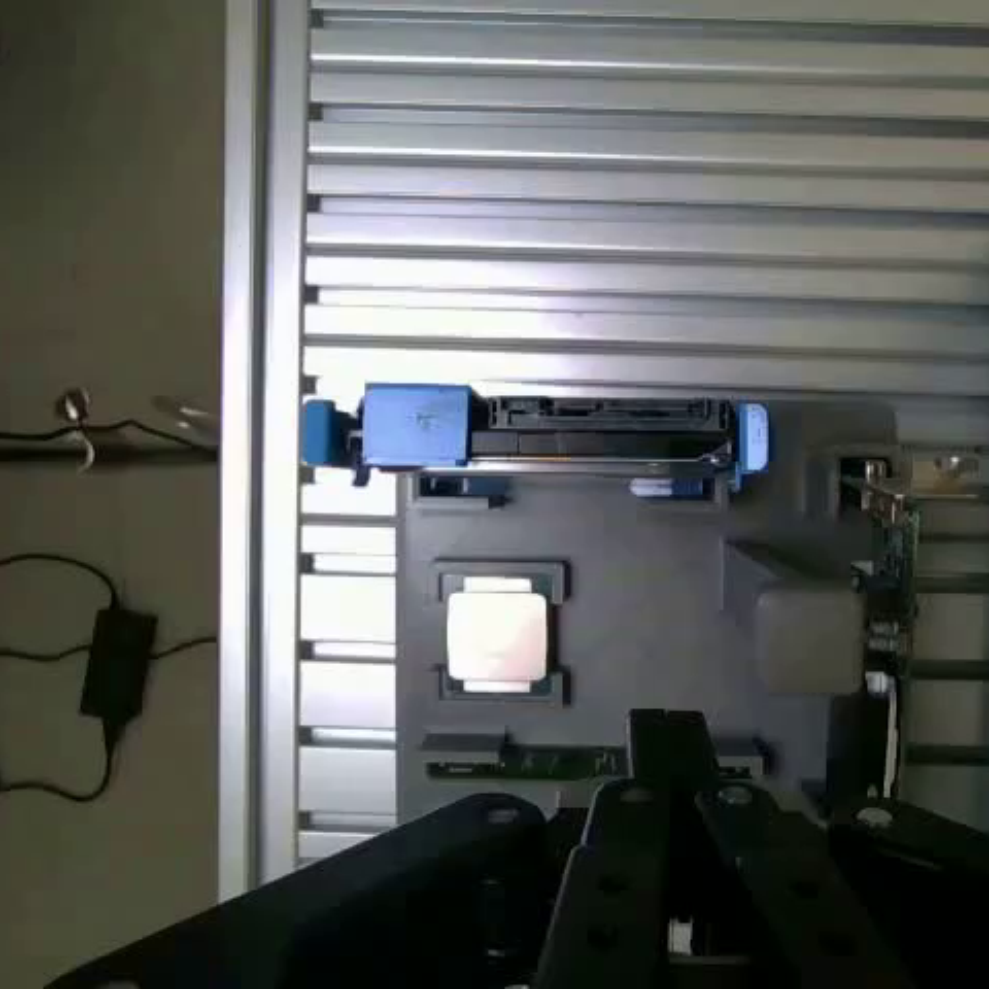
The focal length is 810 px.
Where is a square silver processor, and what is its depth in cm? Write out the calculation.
Pixel: (495, 629)
Edge pixels: (448, 641), (547, 641)
Size in pixels = 547 - 448 = 99 px
Actual size ~ 4.2 cm
Depth = focal length * actual size / size in pixels = 810 * 4.2 / 99 = 34.4 cm
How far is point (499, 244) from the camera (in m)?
0.36
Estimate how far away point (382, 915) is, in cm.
8.7
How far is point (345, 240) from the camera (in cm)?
36.1
